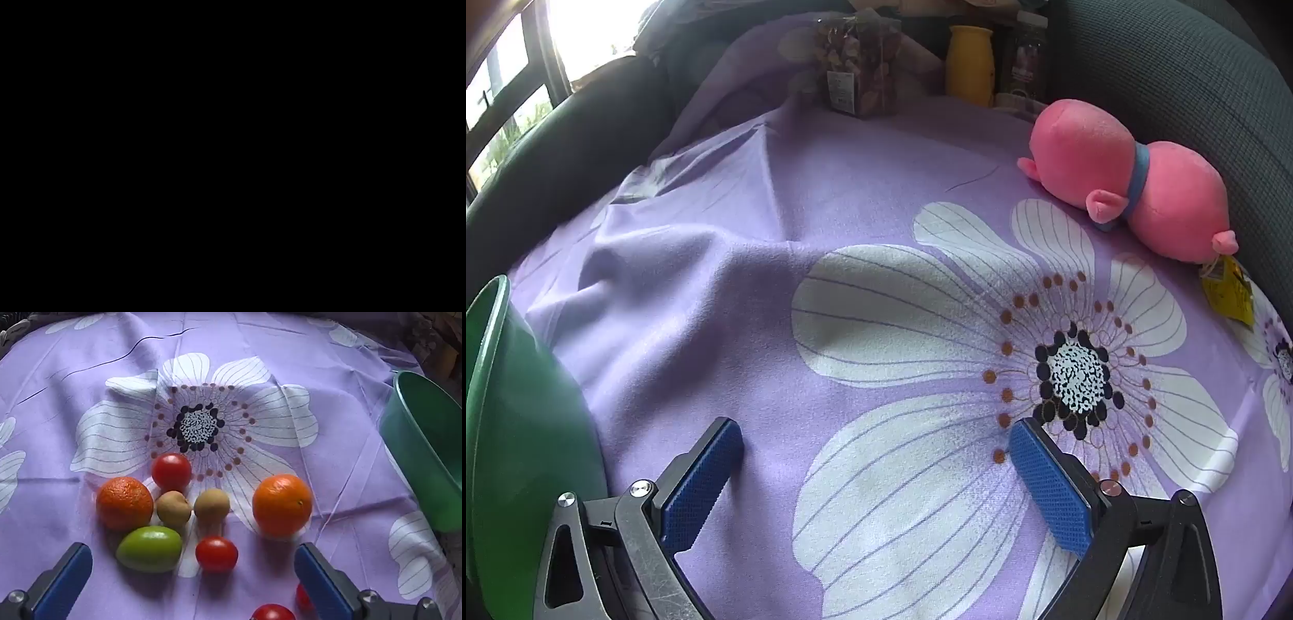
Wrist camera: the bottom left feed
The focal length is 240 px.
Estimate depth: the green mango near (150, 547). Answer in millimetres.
149mm.
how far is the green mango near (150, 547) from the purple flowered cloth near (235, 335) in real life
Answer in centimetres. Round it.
33cm.
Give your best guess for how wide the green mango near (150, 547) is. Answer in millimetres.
44mm.
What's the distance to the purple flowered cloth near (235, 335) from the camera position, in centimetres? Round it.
32cm.
